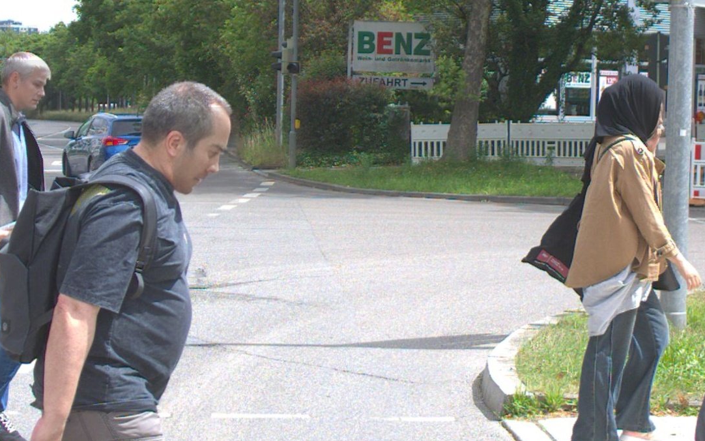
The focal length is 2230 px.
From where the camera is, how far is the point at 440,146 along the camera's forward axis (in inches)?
1950

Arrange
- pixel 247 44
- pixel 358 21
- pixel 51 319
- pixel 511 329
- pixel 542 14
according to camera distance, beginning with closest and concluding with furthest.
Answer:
1. pixel 51 319
2. pixel 511 329
3. pixel 542 14
4. pixel 358 21
5. pixel 247 44

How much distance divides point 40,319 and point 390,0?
47.4 metres

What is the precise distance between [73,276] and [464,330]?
34.2 feet

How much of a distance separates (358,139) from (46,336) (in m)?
50.6

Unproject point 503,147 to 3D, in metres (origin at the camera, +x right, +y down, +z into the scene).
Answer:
(3.13, -1.50, 46.43)

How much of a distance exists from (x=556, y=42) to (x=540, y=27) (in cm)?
88

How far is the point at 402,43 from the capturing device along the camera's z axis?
5520 centimetres

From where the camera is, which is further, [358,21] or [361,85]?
[358,21]

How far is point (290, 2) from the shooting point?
202 feet

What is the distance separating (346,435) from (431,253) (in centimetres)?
1309

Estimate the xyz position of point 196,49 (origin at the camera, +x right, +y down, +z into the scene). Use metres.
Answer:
(-5.28, -5.75, 75.35)

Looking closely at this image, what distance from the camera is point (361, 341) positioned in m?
14.7

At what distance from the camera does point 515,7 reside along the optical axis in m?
53.1

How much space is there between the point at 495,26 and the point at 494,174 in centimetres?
364

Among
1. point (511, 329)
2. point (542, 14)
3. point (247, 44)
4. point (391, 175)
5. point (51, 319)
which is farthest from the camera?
point (247, 44)

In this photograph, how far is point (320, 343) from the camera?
14554 millimetres

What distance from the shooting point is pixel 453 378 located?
514 inches

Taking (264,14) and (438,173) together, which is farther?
(264,14)

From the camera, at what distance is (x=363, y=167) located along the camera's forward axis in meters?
46.1

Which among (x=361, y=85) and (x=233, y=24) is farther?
(x=233, y=24)

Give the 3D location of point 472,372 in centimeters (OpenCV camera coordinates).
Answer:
(70, 89, 1323)

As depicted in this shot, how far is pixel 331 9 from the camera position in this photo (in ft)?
198
